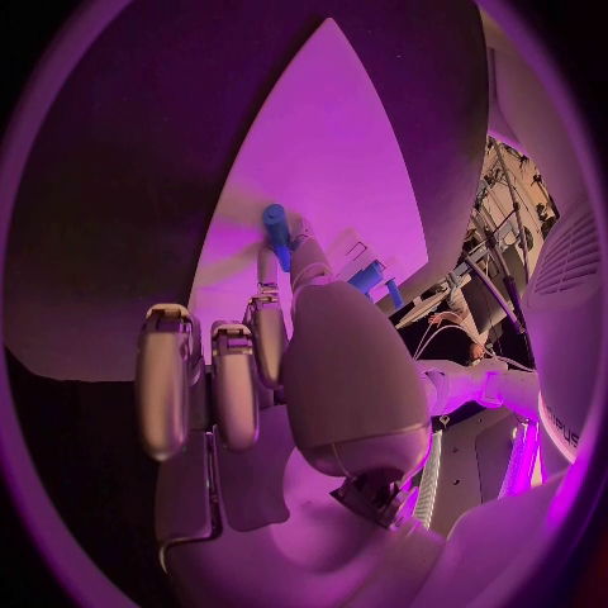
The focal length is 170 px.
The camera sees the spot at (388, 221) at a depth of 15.4cm.
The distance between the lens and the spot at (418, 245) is 22.8cm.
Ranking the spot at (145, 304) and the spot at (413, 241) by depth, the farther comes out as the spot at (413, 241).
